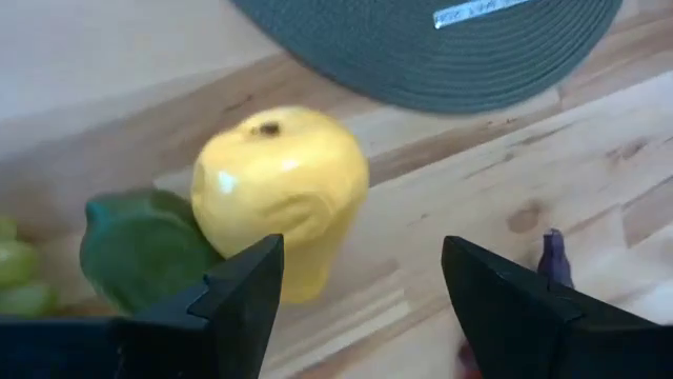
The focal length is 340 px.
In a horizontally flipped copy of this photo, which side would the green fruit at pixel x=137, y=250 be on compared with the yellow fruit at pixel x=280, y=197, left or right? right
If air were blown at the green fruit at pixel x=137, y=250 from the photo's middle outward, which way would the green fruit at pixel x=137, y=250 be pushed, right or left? left
